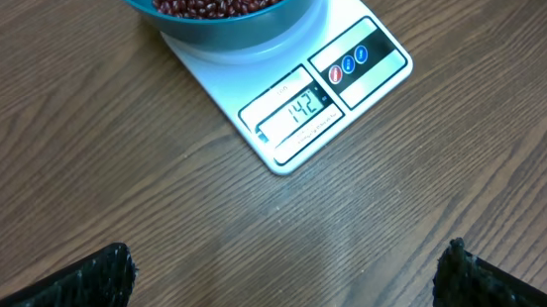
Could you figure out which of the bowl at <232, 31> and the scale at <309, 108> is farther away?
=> scale
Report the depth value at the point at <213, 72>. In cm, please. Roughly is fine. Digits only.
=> 26
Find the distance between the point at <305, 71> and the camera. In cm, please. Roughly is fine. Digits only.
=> 26
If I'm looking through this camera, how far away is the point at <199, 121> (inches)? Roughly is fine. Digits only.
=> 11
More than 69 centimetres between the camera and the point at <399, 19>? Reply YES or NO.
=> NO
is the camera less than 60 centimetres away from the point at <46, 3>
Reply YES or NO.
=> YES
